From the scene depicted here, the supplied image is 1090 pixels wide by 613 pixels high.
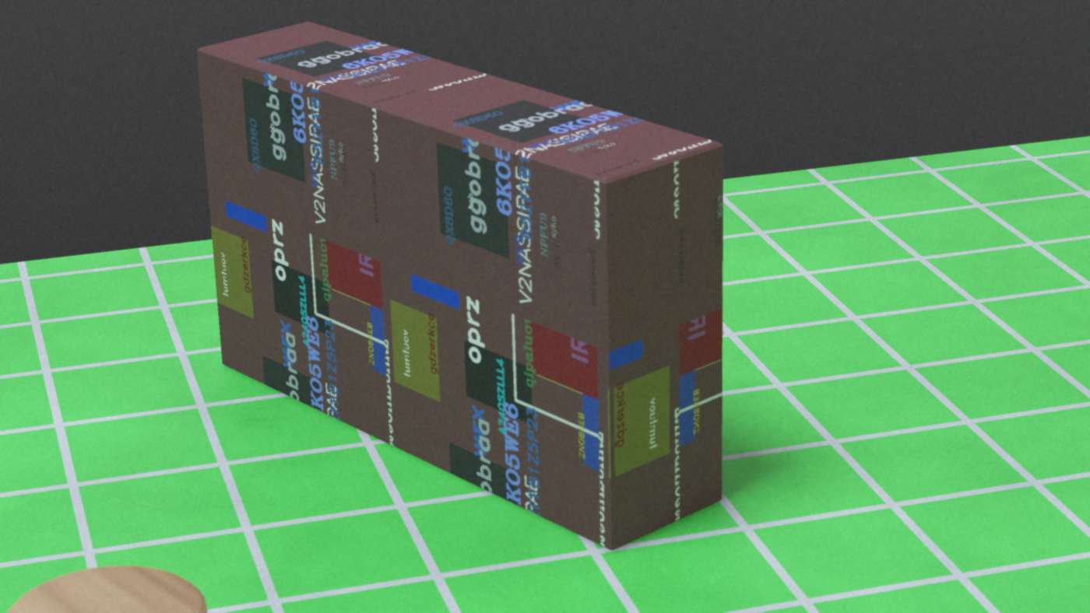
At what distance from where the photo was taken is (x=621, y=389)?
57.2 centimetres

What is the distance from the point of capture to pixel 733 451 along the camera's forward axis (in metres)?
0.638

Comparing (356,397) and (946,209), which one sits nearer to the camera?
(356,397)

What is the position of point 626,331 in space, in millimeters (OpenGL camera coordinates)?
(19, -6, -568)

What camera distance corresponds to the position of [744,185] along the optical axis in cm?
84.0

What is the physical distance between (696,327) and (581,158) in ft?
0.175

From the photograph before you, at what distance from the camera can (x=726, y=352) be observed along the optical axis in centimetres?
70.1

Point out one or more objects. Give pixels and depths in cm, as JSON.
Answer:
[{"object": "box", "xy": [472, 272], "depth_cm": 59.7}]

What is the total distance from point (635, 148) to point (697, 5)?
3.703 m

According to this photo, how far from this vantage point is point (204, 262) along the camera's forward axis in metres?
0.781

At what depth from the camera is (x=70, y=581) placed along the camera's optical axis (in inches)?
18.29

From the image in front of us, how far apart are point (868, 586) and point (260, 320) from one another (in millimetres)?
203

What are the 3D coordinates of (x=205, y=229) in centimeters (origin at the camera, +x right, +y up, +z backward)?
(-45.9, 10.3, -320.6)

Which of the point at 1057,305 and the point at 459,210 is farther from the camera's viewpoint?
the point at 1057,305

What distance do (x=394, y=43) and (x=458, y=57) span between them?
14.8 centimetres

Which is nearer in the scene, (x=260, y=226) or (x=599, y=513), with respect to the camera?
(x=599, y=513)

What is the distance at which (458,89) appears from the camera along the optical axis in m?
0.620

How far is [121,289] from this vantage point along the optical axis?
760mm
